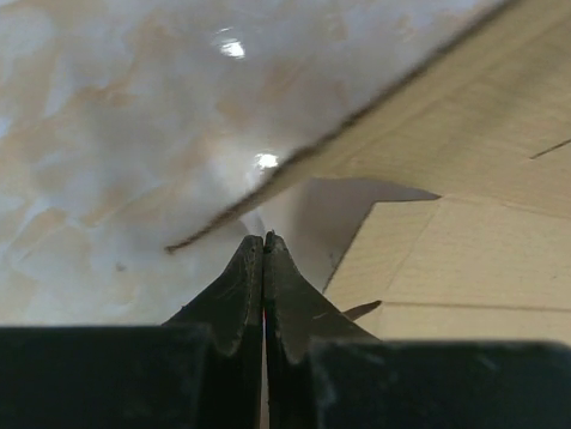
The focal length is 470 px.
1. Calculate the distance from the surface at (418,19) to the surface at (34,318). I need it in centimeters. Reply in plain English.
The distance from the surface at (418,19) to the surface at (34,318) is 16.2 centimetres.
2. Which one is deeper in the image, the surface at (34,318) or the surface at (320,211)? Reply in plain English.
Seen from the camera, of the surface at (320,211) and the surface at (34,318) the further one is the surface at (320,211).
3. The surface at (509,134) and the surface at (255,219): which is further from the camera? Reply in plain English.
Between the surface at (255,219) and the surface at (509,134), the one that lies farther from the camera is the surface at (509,134).
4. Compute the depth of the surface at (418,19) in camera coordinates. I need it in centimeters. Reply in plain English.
Relative to the camera, the surface at (418,19) sits at a depth of 16.9 centimetres.
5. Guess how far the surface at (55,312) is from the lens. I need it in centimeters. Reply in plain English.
The camera is separated from the surface at (55,312) by 13.5 centimetres.
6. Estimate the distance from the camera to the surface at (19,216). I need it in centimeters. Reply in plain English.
From the viewpoint of this photo, the surface at (19,216) is 12.4 centimetres away.
